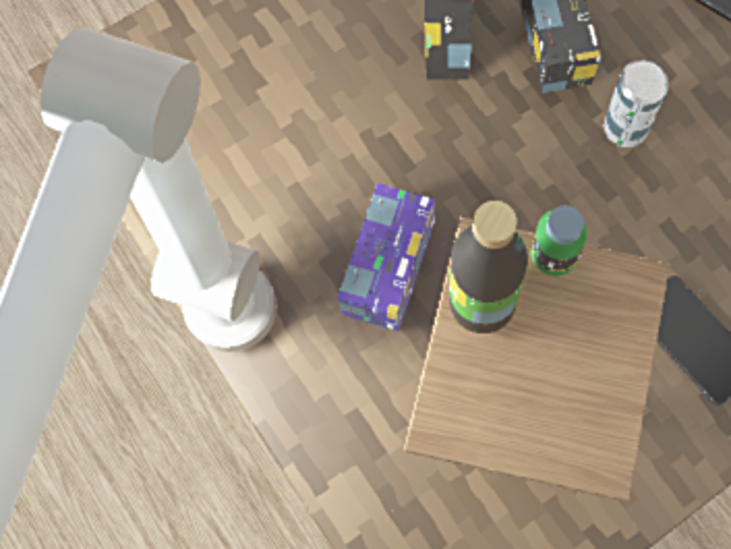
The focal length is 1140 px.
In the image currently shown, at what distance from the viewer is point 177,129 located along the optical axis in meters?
0.807

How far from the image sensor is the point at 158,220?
943 mm

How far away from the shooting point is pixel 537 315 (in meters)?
1.009

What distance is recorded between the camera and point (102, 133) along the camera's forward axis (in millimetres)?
776

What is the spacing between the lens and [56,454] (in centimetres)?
203.1

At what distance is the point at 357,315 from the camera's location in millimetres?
1256

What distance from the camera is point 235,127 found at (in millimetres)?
1344
